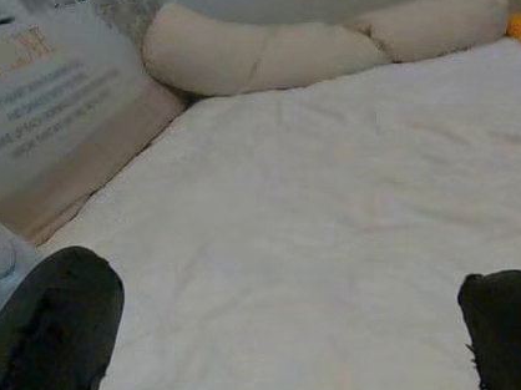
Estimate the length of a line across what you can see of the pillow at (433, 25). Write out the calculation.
Physical span ≈ 24.8 cm
Opposite edges: (375, 40), (507, 7)
Apparent span = sqrt((507 - 375)^2 + (40 - 7)^2) = 136 px
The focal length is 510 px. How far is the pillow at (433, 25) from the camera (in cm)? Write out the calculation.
Depth = focal length * physical span / apparent span = 510 * 24.8 / 136 = 93.0 cm
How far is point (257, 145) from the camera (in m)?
0.782
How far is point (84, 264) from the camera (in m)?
0.094
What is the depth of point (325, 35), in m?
1.018
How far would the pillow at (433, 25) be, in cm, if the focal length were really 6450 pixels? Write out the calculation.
Depth = focal length * physical span / apparent span = 6450 * 24.8 / 136 = 1176.2 cm
